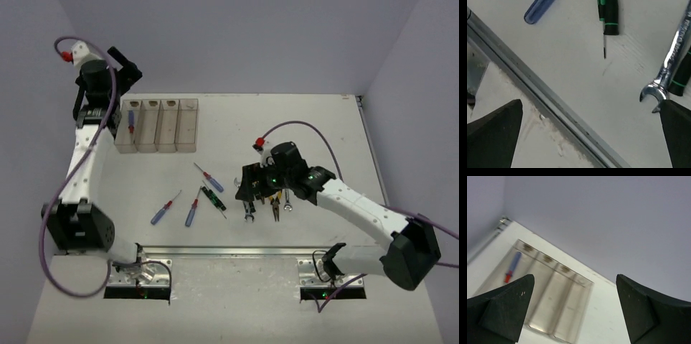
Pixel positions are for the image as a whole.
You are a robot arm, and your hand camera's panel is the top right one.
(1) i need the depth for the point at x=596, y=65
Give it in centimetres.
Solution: About 32.2 centimetres
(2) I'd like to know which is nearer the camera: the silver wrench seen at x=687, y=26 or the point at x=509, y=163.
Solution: The point at x=509, y=163
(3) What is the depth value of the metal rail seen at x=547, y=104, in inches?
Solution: About 15.1 inches
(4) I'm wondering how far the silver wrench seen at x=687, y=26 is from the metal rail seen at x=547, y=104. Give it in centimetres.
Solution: About 23.4 centimetres
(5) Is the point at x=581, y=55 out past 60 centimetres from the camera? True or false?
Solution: False
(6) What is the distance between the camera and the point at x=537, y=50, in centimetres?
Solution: About 37.4 centimetres
